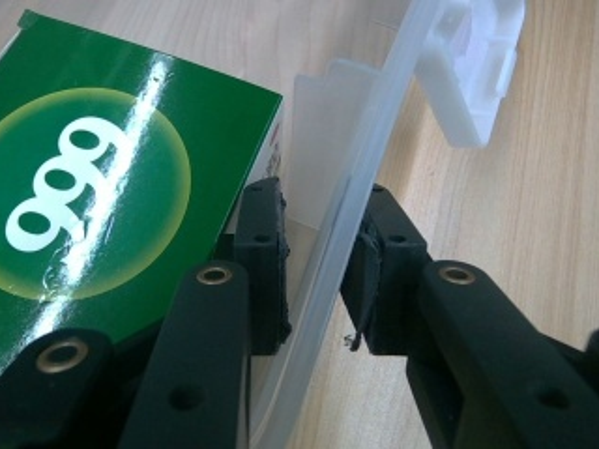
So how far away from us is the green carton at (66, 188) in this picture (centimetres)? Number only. 9.3
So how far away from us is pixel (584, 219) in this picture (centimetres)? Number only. 18.8
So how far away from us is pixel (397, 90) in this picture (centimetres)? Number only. 8.5
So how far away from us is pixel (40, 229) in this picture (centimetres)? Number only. 9.0
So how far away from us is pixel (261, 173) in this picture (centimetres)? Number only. 9.9
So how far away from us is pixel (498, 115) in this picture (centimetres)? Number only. 20.4
